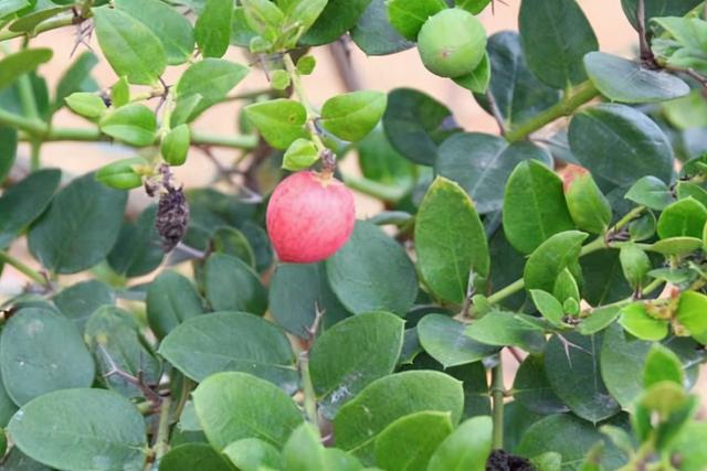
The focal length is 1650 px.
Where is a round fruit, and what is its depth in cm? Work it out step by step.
Pixel: (309, 217)
Endpoints: (282, 260), (334, 178)
Size in pixels = √((334 - 282)² + (260 - 178)²) = 97 px
Real size ≈ 3.3 cm
Distance = focal length · real size / size in pixels = 1650 · 3.3 / 97 = 56.1 cm
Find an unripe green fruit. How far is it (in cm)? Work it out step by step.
Pixel: (452, 43)
Endpoints: (428, 68), (475, 17)
Size in pixels = √((475 - 428)² + (68 - 17)²) = 69 px
Real size ≈ 2.3 cm
Distance = focal length · real size / size in pixels = 1650 · 2.3 / 69 = 55.0 cm
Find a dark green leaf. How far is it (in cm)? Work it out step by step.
Pixel: (228, 354)
Endpoints: (165, 339), (294, 356)
Size in pixels = √((294 - 165)² + (356 - 339)²) = 130 px
Real size ≈ 4.6 cm
Distance = focal length · real size / size in pixels = 1650 · 4.6 / 130 = 58.4 cm
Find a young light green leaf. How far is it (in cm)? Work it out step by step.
Pixel: (450, 241)
Endpoints: (442, 177), (457, 302)
Size in pixels = √((457 - 442)² + (302 - 177)²) = 126 px
Real size ≈ 4.4 cm
Distance = focal length · real size / size in pixels = 1650 · 4.4 / 126 = 57.6 cm
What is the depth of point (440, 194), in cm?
56.5
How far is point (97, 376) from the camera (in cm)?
61.9
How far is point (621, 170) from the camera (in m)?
0.62
